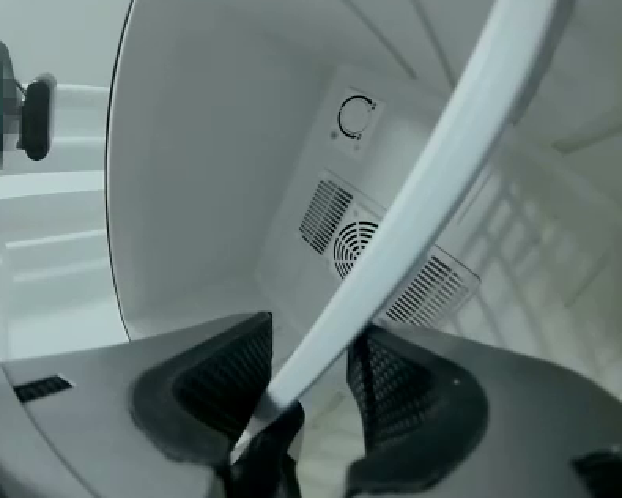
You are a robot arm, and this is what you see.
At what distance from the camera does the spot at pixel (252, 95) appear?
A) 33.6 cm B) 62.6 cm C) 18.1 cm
C)
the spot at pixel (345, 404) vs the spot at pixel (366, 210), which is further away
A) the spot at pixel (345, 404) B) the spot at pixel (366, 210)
A)
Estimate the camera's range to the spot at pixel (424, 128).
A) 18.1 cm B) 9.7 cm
A)
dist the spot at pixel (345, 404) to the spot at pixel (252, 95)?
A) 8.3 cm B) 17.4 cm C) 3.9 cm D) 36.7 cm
D)
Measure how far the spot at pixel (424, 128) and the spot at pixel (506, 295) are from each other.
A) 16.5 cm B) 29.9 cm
A)
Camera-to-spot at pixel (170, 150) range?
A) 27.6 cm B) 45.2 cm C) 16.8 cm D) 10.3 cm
C)
